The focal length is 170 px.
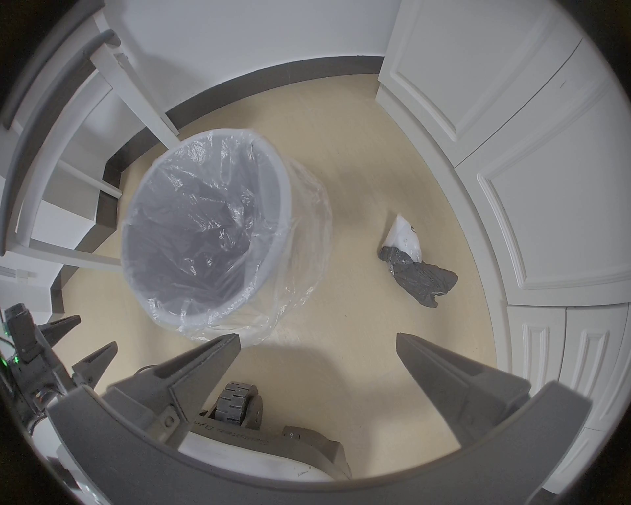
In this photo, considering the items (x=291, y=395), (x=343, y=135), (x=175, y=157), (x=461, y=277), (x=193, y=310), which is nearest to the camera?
(x=193, y=310)

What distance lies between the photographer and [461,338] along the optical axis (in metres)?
0.366

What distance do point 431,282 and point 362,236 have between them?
0.615 feet

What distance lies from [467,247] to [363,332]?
405 mm

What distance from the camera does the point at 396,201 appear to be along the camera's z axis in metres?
0.420

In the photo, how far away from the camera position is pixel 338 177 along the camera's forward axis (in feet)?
1.395

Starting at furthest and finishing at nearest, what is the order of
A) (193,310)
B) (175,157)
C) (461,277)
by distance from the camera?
(461,277)
(175,157)
(193,310)

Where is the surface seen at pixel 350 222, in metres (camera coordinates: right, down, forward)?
(0.083, -0.076, 0.407)

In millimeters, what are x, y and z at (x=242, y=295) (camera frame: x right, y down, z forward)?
(-64, 36, 138)

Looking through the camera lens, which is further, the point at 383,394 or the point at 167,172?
the point at 383,394

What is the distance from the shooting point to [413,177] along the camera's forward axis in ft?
1.428

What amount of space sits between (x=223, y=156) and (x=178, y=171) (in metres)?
0.077

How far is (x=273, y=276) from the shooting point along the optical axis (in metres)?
0.164

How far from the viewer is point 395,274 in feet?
1.154

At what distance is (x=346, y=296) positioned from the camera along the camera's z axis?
0.379 m

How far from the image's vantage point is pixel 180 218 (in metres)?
0.205

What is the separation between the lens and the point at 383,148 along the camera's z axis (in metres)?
0.448

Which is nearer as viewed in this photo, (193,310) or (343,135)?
(193,310)

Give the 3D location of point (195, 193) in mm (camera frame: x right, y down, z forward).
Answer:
(-173, -85, 203)

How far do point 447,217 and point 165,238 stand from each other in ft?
2.121

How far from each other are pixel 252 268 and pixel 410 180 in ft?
1.619

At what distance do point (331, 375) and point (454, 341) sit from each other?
356mm

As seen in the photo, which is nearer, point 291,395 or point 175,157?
point 175,157
